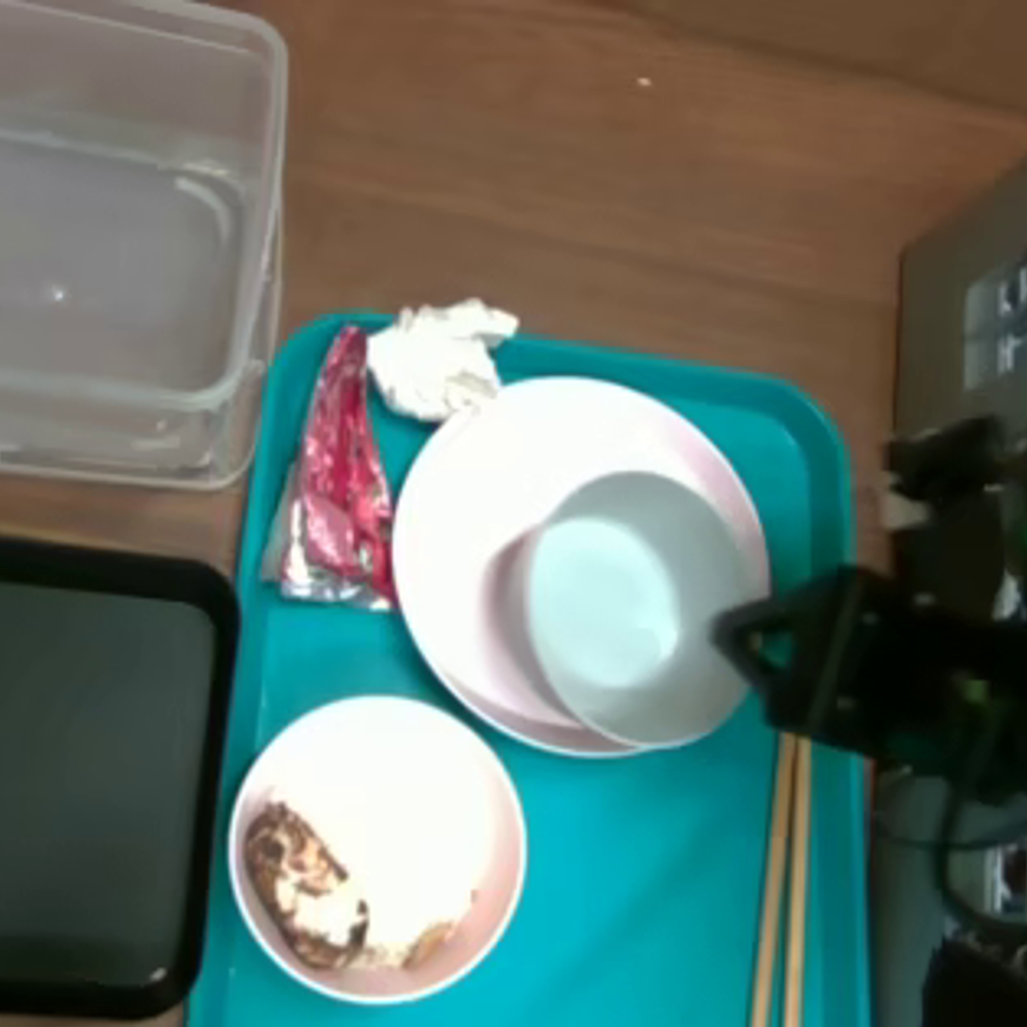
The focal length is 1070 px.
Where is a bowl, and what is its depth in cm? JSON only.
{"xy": [377, 747], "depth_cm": 45.6}
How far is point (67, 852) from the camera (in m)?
0.448
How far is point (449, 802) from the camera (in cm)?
46.2
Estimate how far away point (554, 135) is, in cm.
59.1
